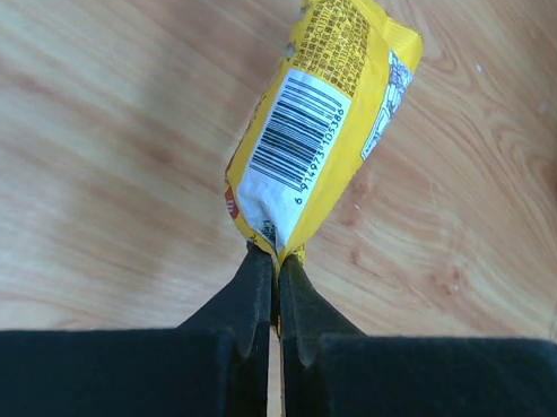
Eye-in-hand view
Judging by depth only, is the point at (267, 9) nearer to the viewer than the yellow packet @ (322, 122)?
Nope.
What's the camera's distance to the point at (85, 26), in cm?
Approximately 17.3 cm.
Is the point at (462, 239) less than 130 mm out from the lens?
Nope.
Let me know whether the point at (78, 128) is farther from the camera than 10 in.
Nope.
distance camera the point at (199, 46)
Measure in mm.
Approximately 192 mm.
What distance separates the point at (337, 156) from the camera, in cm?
Approximately 12.9 cm.
